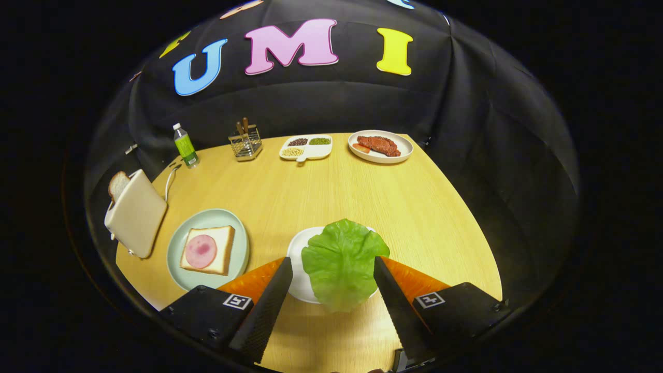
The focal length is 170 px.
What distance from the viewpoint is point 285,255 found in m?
0.248

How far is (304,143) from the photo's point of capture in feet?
1.740

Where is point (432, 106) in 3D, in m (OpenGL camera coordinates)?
(0.474, 0.491, -0.633)

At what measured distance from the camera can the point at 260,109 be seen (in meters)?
0.577

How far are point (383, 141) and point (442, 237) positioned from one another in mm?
376

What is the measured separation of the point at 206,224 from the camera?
0.276 meters

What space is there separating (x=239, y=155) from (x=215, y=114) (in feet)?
1.163

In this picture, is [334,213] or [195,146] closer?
[334,213]

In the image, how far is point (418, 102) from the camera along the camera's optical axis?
623mm

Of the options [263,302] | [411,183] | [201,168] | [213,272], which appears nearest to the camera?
[263,302]

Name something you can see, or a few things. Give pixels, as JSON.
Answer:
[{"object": "bread slice", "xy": [117, 184]}, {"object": "pale green plate", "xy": [175, 258]}, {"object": "green bottle", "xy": [185, 145]}, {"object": "cream toaster", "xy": [135, 213]}, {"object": "wire utensil holder", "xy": [245, 141]}, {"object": "small white plate", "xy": [296, 269]}]

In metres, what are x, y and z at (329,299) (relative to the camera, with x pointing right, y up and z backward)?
(-0.009, -0.140, -0.159)

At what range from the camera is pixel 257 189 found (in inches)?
15.04

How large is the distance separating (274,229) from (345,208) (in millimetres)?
143

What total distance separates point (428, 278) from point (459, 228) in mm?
254

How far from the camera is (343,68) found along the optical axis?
488 millimetres

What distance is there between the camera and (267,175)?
427mm

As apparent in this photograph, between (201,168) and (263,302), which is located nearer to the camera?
(263,302)
